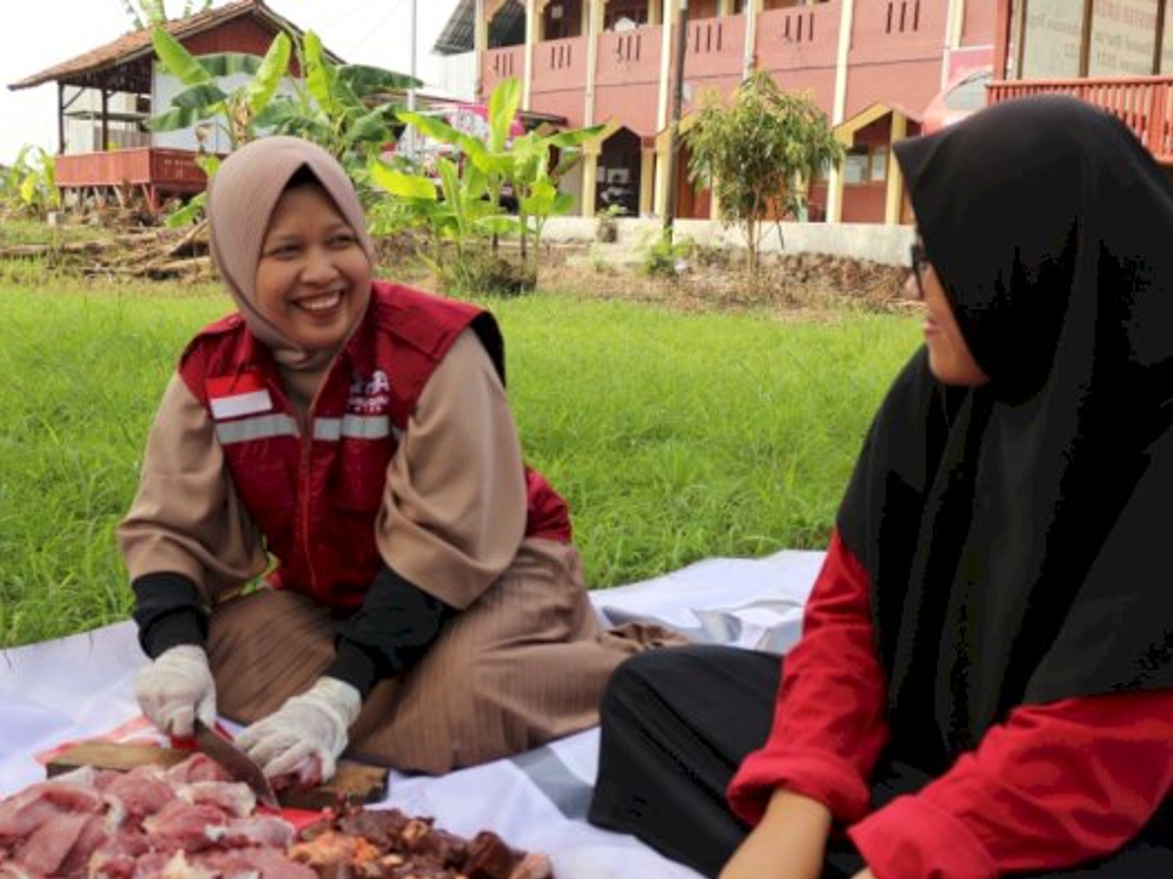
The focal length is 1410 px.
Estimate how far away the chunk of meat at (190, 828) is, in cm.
204.2
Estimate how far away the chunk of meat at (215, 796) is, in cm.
219.4
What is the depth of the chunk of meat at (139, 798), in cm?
214.3
